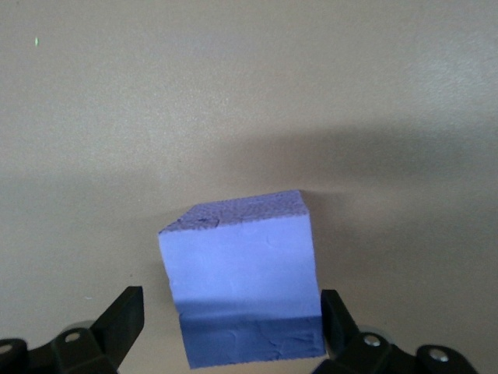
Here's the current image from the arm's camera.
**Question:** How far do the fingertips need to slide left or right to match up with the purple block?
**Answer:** 0.6 cm to the right.

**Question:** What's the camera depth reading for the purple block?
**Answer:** 12.0 cm.

